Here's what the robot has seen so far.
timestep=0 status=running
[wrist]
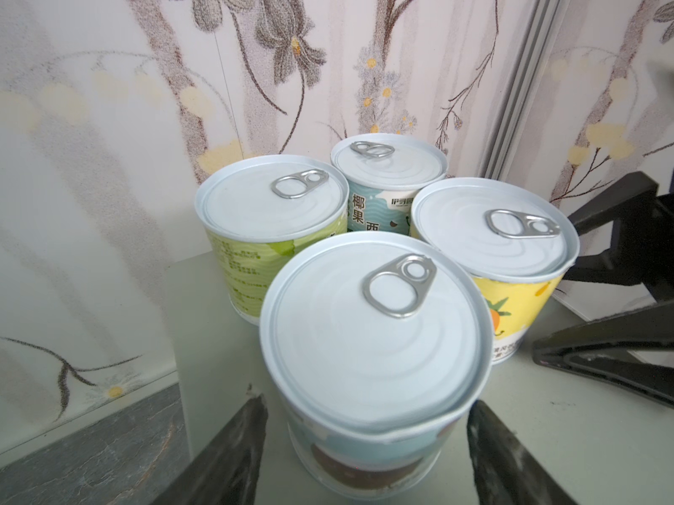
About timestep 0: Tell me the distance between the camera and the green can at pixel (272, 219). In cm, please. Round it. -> 14 cm
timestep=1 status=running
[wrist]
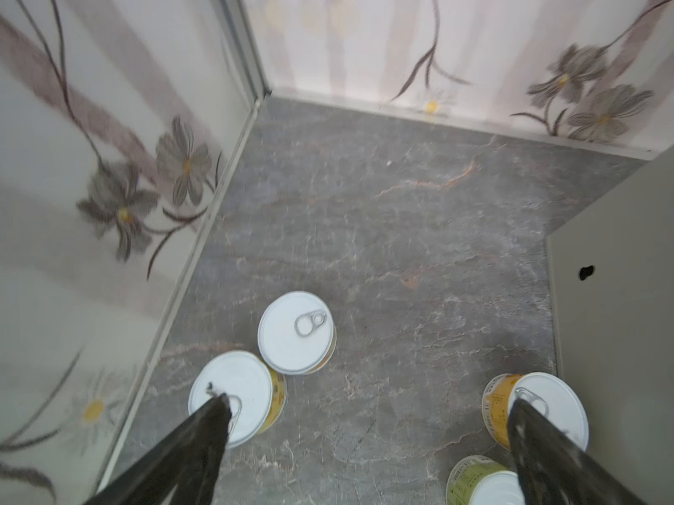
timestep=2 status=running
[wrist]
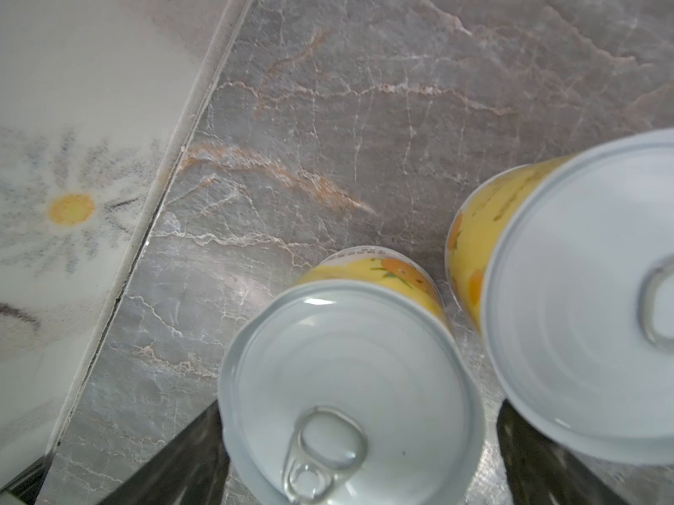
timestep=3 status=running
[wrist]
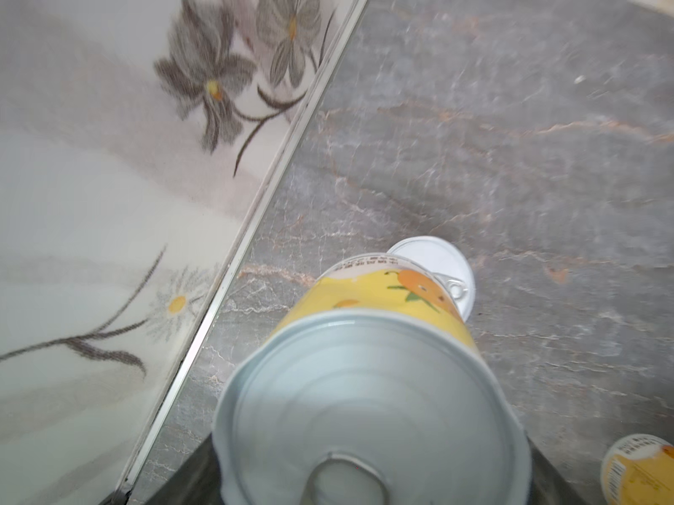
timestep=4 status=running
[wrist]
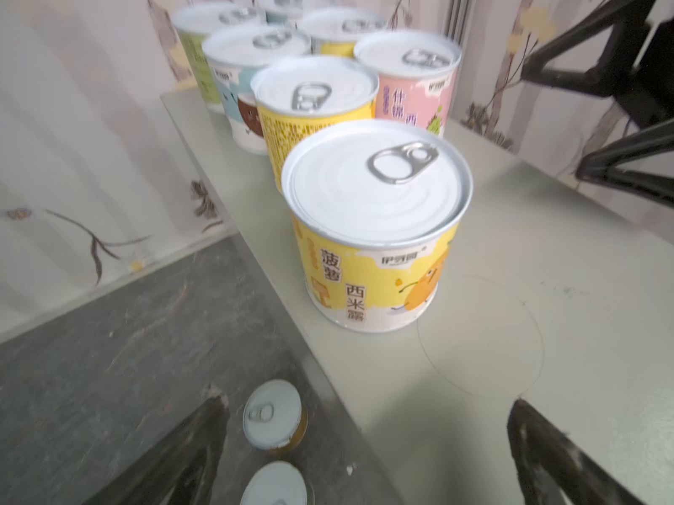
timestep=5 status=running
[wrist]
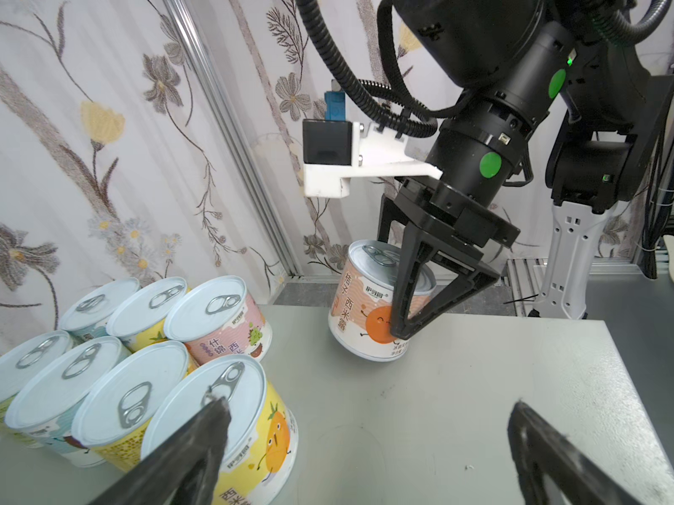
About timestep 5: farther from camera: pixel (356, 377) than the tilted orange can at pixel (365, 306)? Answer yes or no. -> yes
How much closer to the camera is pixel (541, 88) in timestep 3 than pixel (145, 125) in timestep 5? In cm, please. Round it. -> 40 cm
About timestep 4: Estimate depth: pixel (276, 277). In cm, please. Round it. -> 16 cm
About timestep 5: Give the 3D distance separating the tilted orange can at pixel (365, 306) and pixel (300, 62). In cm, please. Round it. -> 68 cm
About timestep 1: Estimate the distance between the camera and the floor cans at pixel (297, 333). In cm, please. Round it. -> 29 cm
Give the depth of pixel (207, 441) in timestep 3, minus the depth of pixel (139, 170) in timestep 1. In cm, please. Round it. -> -27 cm
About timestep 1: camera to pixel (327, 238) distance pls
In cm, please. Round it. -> 40 cm
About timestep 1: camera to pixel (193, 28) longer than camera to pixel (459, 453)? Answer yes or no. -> yes
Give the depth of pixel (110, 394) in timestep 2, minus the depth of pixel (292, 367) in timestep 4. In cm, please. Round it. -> -30 cm
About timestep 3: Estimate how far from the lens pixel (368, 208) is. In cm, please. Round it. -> 28 cm
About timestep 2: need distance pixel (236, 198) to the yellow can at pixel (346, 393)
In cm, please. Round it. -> 10 cm
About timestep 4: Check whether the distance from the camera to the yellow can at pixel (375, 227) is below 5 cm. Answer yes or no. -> no
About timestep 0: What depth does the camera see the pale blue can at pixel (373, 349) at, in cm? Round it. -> 9 cm
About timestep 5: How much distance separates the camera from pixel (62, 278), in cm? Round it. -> 54 cm
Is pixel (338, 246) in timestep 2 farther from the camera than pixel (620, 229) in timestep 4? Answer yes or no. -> no
